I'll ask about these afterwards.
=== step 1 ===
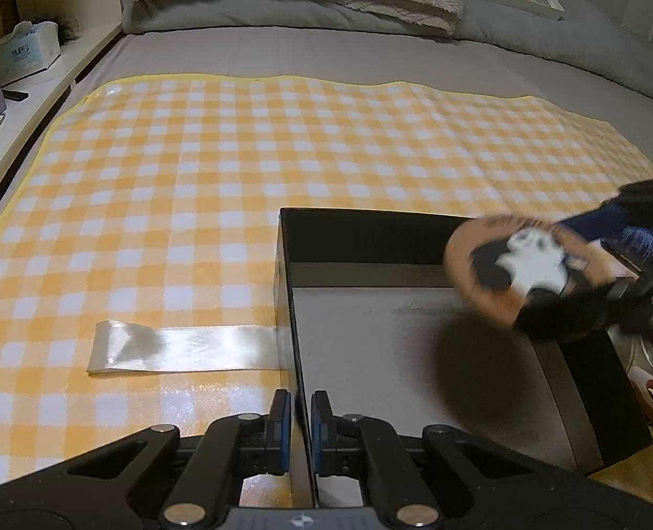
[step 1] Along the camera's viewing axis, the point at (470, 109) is 54.9 centimetres out.
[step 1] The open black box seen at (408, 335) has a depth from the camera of 26.2 centimetres.
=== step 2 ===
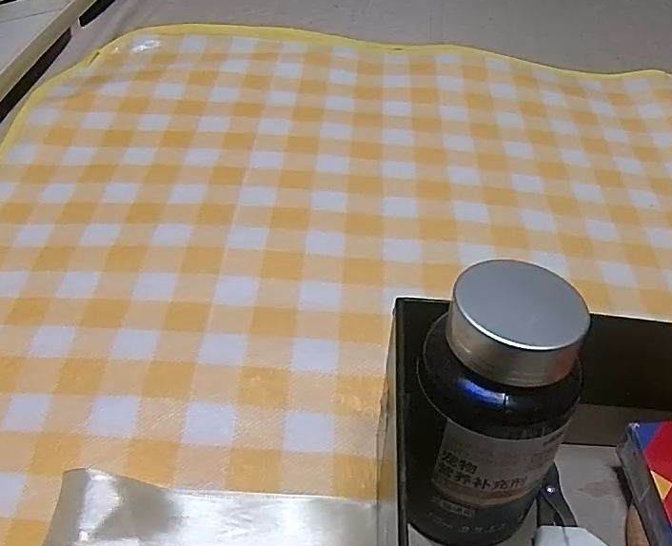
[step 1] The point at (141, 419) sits 19.2 centimetres from the camera.
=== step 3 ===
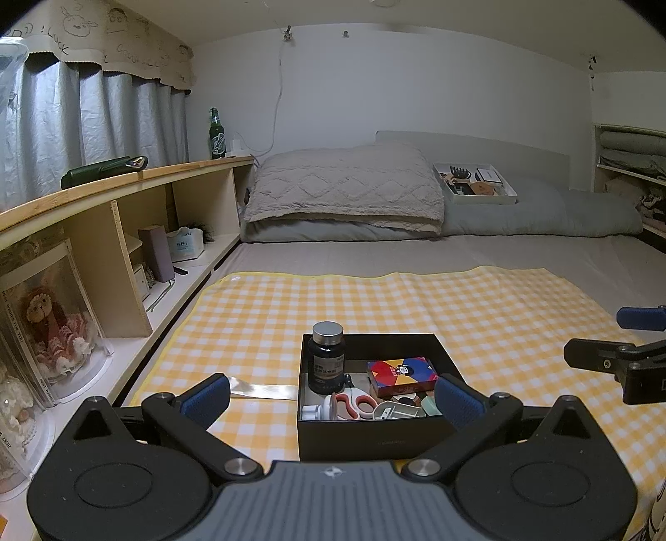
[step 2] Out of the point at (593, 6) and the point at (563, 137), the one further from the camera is the point at (593, 6).
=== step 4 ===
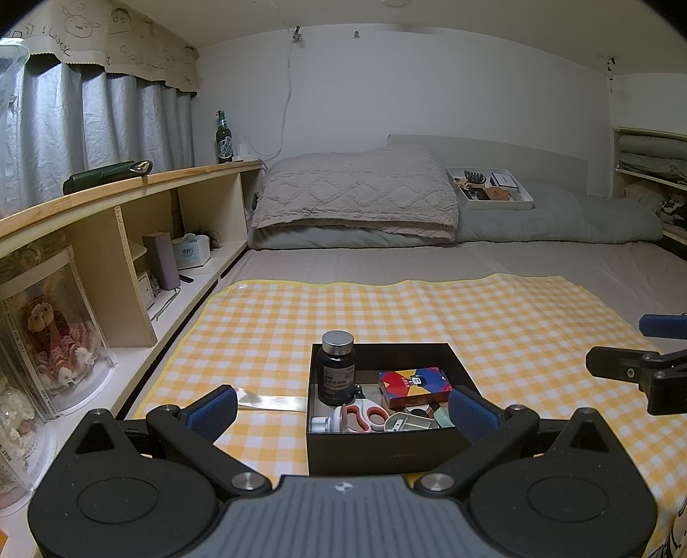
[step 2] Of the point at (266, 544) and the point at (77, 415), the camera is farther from the point at (77, 415).
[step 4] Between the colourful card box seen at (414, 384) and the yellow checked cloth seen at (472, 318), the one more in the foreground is the colourful card box.
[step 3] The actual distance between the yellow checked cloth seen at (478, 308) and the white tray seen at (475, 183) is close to 80.5 centimetres.
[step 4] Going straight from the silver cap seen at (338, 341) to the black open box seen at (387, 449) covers 15.5 centimetres.
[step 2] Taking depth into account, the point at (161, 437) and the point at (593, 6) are 66.8 centimetres apart.
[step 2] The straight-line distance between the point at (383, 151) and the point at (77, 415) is 25.6 centimetres.
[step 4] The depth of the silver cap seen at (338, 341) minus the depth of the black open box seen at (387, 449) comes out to 10.5 centimetres.
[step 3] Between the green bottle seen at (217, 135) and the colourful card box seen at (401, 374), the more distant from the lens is the green bottle.
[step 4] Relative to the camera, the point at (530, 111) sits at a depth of 122.4 centimetres.
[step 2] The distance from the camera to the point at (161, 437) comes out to 26.9 centimetres.
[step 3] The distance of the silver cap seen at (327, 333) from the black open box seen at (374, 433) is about 14.7 centimetres.
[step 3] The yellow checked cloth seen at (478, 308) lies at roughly 65.0 centimetres from the camera.
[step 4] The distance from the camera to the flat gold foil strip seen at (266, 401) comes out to 42.4 centimetres.
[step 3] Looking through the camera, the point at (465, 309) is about 64.7 centimetres away.
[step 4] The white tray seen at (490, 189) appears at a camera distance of 116.7 centimetres.
